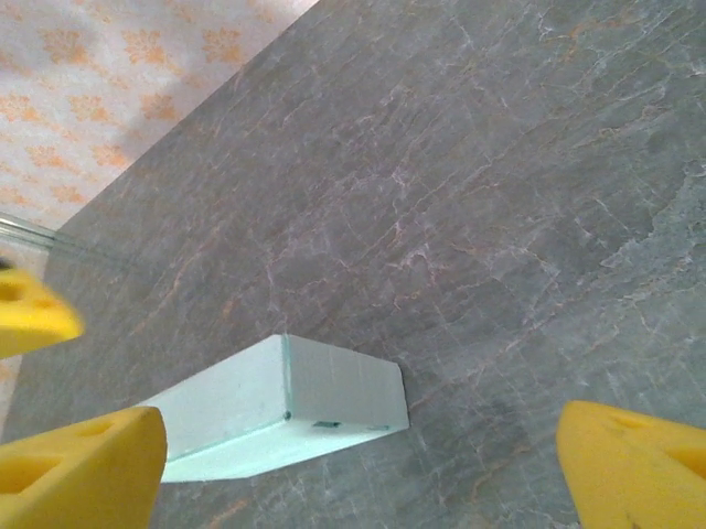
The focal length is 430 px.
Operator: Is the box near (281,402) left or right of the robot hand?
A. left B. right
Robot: A.
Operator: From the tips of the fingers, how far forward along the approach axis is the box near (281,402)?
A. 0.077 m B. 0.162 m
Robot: A.
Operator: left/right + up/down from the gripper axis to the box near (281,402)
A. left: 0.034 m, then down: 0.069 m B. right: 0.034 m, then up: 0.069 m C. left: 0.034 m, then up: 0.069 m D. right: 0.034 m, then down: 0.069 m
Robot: A.
